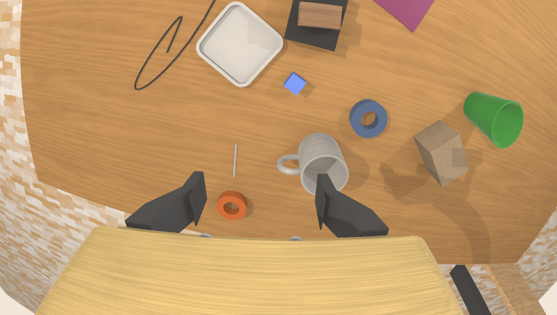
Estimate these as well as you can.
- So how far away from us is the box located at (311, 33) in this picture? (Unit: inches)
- The camera is 13.7 inches from the box located at (311, 33).
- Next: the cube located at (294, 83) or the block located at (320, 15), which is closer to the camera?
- The block is closer.
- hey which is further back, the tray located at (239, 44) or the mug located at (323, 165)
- I'd go with the mug.
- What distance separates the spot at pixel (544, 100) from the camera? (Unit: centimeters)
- The depth is 39.2 centimeters.
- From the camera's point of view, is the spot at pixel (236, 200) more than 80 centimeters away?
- no
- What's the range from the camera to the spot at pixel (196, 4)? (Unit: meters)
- The spot at pixel (196, 4) sits about 0.355 meters away.
